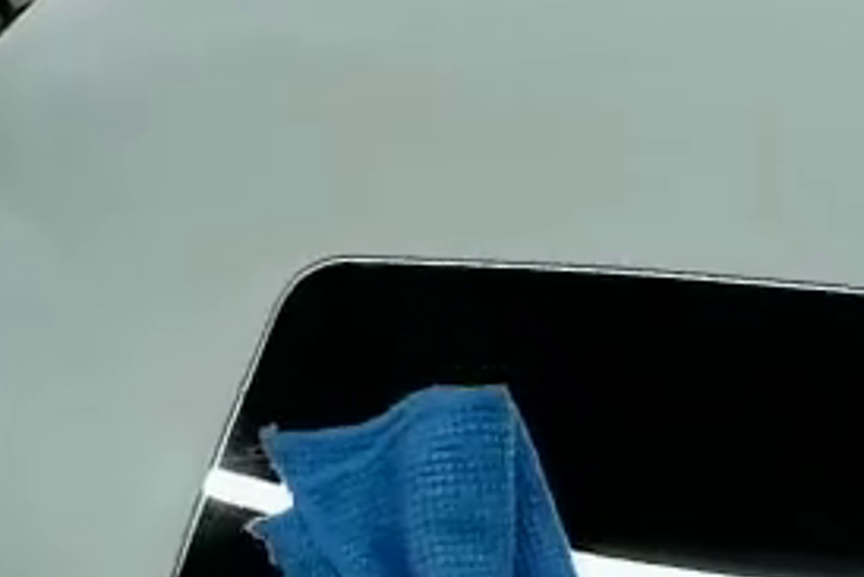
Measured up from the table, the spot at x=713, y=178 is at zero centimetres.
